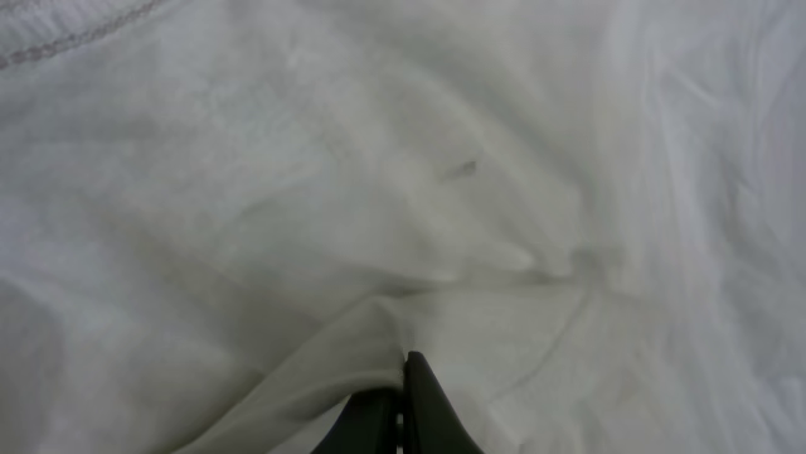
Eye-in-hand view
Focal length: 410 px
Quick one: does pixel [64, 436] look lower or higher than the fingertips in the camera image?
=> In the camera image, pixel [64, 436] appears lower than the fingertips.
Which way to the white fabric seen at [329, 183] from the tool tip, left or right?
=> Left, I think.
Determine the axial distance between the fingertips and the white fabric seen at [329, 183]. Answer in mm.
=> Around 25mm to go.
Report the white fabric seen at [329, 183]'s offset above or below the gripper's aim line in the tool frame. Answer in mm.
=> It's 38mm up in the gripper's frame.
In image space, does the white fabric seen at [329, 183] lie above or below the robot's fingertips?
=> In the image, the white fabric seen at [329, 183] is above the robot's fingertips.
